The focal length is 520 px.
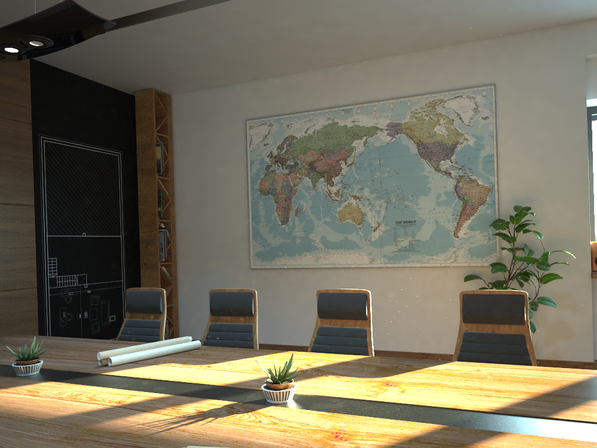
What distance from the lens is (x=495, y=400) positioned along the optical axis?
2.04 metres

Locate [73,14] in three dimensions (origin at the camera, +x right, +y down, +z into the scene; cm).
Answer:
(-108, -112, 248)

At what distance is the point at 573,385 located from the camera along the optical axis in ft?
7.28

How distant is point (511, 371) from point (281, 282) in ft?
15.3

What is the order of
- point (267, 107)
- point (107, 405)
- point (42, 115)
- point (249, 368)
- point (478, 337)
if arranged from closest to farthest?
1. point (107, 405)
2. point (249, 368)
3. point (478, 337)
4. point (42, 115)
5. point (267, 107)

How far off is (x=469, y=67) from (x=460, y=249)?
2099 mm

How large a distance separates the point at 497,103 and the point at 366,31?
1686 millimetres

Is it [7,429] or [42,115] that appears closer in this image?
[7,429]

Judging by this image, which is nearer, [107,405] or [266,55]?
[107,405]

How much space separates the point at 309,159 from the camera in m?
6.76

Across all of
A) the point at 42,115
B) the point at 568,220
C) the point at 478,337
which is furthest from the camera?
the point at 42,115

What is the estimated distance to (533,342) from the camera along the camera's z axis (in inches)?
225

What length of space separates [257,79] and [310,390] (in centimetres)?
564

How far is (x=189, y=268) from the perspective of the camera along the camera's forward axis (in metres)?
7.59

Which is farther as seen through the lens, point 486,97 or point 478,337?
point 486,97

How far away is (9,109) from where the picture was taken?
18.6ft

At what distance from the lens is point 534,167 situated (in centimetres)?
569

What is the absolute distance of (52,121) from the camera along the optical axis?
6282 millimetres

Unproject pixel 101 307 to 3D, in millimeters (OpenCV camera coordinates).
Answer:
(-2645, 801, 6922)

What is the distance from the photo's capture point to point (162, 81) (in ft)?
23.1

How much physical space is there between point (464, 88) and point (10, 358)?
525cm

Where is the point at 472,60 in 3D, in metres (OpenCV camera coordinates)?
(2.00, -2.15, 5.94)

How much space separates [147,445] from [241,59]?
215 inches
